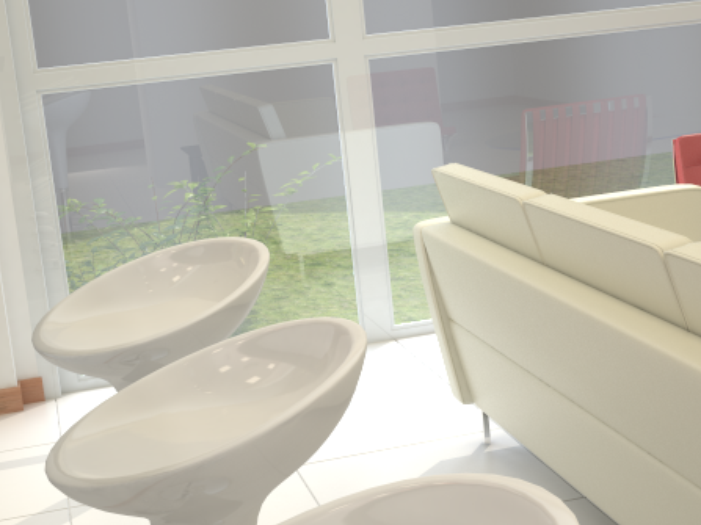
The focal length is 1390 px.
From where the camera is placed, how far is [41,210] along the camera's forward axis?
543 centimetres

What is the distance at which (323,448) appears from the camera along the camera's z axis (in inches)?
180

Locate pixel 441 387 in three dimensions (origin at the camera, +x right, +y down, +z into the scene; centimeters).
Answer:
(33, 46, 510)

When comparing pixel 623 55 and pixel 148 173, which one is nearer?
pixel 148 173

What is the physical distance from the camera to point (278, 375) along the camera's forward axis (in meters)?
2.02

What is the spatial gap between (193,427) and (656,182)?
14.4 feet

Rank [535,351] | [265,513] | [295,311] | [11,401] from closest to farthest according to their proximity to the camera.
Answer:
[535,351] < [265,513] < [11,401] < [295,311]

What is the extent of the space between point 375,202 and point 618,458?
2.76 meters

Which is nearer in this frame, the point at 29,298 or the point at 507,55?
the point at 29,298

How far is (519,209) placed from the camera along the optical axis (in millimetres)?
3471

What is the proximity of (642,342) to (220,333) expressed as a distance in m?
0.85

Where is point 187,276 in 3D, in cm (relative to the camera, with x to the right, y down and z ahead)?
(-32, 3, 275)

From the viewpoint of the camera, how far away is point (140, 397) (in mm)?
2036

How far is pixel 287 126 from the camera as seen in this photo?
18.4 feet

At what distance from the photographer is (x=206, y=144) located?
18.2 feet

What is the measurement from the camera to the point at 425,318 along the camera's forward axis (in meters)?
5.89

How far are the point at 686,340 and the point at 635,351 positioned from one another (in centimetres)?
14

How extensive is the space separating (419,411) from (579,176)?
160 cm

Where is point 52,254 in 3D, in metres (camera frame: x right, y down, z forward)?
(-1.16, -0.03, 5.47)

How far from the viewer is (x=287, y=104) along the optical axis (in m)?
5.60

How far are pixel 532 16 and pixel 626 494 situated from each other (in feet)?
10.0

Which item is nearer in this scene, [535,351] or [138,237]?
[535,351]

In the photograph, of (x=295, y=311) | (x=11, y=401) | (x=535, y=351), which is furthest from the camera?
(x=295, y=311)
